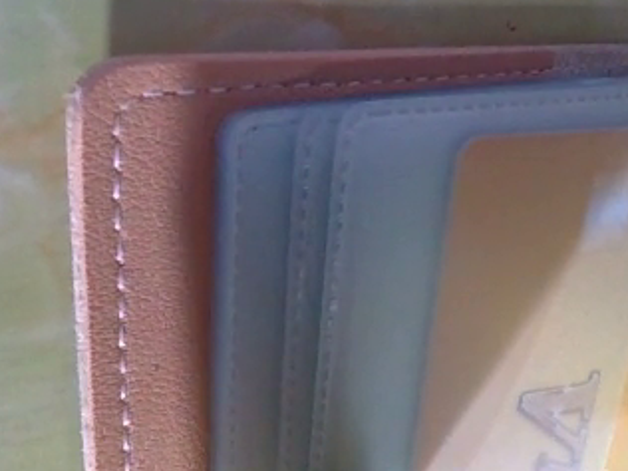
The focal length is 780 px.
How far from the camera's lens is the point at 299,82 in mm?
76

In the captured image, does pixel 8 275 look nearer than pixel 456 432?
Yes

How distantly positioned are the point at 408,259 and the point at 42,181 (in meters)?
0.039

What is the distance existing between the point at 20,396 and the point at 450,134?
0.051 m

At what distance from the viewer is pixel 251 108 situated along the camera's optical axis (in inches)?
2.90

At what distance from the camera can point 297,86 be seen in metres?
0.076

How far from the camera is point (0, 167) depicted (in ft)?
0.229

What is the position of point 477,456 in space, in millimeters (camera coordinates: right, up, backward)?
(22, -30, -105)

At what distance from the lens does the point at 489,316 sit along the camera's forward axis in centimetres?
9.6

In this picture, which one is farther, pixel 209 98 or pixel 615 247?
pixel 615 247

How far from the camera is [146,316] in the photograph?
2.96 inches

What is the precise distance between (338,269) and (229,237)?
1.3cm

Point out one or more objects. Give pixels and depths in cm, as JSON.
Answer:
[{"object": "yellow-orange credit card", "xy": [547, 318], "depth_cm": 10.2}]

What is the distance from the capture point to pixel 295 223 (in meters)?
0.078

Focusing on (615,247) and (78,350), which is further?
(615,247)

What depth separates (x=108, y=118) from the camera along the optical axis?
0.067 m

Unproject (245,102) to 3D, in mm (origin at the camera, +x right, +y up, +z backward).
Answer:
(-6, 12, -73)

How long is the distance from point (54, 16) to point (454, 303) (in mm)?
53
